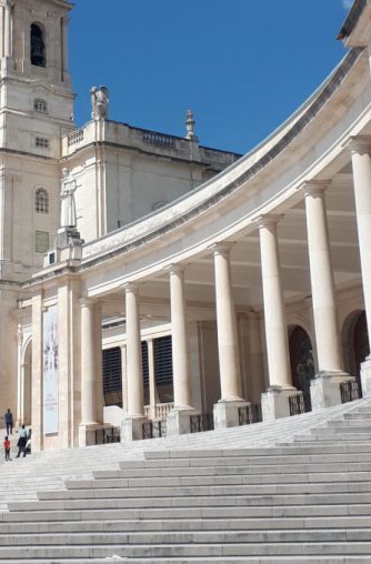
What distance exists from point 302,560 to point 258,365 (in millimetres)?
29034

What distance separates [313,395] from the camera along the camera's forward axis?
74.0 ft

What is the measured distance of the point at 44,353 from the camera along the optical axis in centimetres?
3736

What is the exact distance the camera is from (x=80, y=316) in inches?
1430

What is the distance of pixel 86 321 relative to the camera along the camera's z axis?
35.8 m

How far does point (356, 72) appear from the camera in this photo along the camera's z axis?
65.3 ft

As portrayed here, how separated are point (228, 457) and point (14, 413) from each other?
41.9m

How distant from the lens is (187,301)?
40.2 metres

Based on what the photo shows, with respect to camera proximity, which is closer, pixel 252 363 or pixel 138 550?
pixel 138 550

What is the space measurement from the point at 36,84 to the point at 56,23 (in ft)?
20.0

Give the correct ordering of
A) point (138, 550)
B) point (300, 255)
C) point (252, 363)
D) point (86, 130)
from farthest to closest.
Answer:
point (86, 130)
point (252, 363)
point (300, 255)
point (138, 550)

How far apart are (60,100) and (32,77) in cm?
254

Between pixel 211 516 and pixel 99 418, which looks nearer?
pixel 211 516

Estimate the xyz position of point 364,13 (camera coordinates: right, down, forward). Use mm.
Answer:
(3494, -5232, 17729)

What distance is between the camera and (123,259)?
3368cm

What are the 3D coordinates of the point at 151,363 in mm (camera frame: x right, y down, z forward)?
(-1710, 4065, 45710)

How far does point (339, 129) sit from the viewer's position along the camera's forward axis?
21.8 m

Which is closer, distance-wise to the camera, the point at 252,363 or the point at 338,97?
the point at 338,97

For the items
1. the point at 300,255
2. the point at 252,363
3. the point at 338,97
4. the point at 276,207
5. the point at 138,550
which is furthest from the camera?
the point at 252,363

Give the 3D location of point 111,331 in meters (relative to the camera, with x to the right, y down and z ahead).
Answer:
(-3.97, 2.64, 48.75)

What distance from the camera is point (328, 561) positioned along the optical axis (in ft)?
34.5

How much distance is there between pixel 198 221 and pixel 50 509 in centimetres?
1724

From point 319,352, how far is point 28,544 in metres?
12.1
